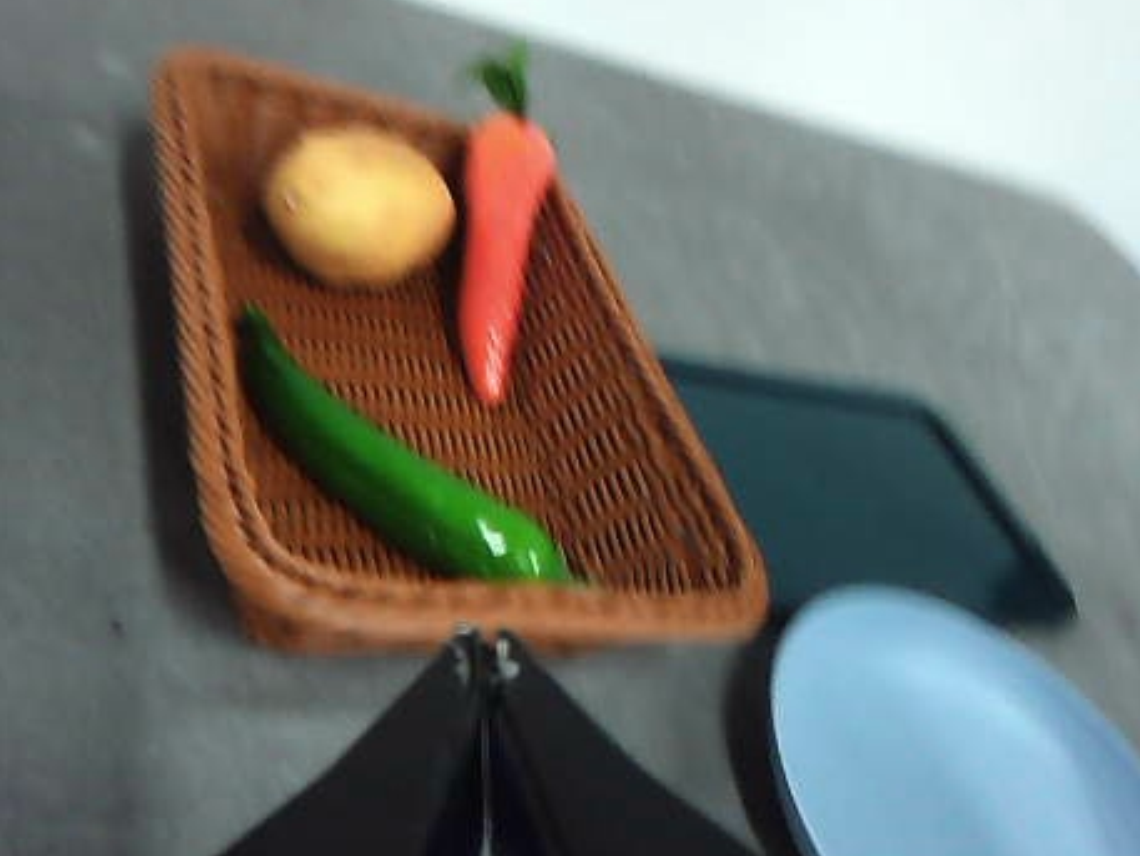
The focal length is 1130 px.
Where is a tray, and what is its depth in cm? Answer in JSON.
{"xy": [866, 495], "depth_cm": 57.6}
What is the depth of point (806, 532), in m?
0.531
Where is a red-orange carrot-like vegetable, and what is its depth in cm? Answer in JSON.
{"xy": [497, 243], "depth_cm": 49.0}
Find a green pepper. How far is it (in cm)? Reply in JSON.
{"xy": [395, 480], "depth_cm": 37.7}
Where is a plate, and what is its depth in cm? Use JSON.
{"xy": [966, 767], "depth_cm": 46.3}
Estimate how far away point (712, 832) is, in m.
0.086
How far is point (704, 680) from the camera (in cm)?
43.6
